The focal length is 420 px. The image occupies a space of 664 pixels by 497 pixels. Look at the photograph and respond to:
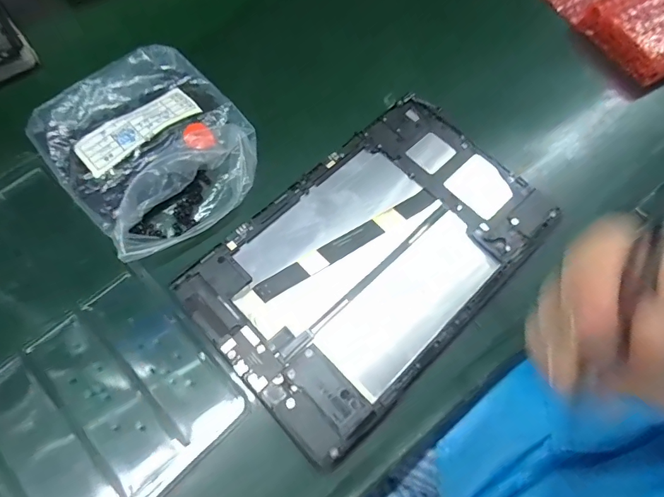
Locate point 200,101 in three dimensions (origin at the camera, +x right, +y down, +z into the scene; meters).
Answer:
(-0.114, -0.127, 0.364)

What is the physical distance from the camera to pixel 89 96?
348mm

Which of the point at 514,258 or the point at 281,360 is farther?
the point at 514,258

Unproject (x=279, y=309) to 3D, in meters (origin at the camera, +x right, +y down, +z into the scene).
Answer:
(-0.034, 0.039, 0.269)

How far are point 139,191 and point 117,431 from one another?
0.166 meters

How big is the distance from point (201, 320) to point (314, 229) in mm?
94

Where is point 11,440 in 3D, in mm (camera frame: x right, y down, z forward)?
(-195, 117, 256)

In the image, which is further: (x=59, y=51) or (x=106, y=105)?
(x=59, y=51)

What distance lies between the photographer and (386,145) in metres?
0.322

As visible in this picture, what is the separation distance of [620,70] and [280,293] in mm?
385

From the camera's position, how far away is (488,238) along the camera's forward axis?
0.963 ft

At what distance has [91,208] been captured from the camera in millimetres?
319

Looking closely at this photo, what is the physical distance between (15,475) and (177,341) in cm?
11.5

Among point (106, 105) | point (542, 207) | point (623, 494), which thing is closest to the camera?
point (623, 494)

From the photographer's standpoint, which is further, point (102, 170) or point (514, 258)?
point (102, 170)

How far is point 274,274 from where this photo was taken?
0.916ft

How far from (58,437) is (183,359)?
0.083m

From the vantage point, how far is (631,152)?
36.4 cm

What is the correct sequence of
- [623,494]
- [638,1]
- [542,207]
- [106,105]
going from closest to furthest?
[623,494], [542,207], [106,105], [638,1]

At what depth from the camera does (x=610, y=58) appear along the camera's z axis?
1.317 ft

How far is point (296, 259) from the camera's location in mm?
283

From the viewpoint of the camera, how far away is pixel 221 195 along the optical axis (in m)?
0.330

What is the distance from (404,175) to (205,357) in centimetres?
19.1
